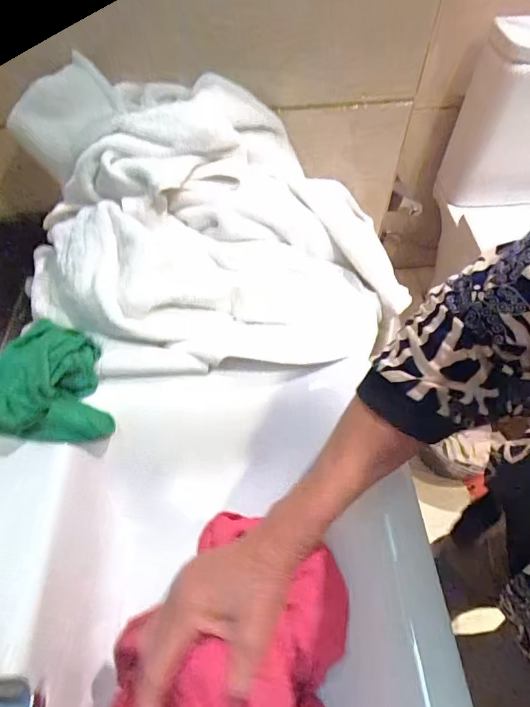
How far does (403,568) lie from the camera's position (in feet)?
1.229

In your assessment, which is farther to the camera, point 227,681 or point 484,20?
point 484,20

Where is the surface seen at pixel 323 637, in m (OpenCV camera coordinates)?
(0.042, 0.207, 0.300)

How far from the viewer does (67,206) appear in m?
0.430

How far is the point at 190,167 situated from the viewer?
1.334ft

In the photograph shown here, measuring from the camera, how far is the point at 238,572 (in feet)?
0.877

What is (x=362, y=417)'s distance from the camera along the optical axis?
0.279 meters

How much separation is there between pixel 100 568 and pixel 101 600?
2.7 cm

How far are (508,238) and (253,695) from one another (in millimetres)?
1340

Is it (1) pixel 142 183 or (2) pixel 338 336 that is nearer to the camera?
(1) pixel 142 183

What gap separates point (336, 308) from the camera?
0.475 m

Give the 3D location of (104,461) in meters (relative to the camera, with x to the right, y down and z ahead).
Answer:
(-0.161, 0.108, 0.409)

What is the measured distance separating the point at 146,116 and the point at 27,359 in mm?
251

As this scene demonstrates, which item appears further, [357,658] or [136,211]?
[136,211]

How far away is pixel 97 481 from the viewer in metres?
0.408

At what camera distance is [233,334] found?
1.424 feet

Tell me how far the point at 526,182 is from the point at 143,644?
1434 millimetres

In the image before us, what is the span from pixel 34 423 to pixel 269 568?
24.1 cm

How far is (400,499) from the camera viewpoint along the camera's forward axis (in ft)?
1.282

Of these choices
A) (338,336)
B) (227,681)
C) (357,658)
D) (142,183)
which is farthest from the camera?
(338,336)

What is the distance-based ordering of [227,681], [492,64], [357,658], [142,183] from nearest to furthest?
[227,681] < [357,658] < [142,183] < [492,64]

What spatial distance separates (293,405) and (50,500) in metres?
0.253

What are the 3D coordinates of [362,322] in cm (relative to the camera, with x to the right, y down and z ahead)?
(11.4, -3.6, 48.0)
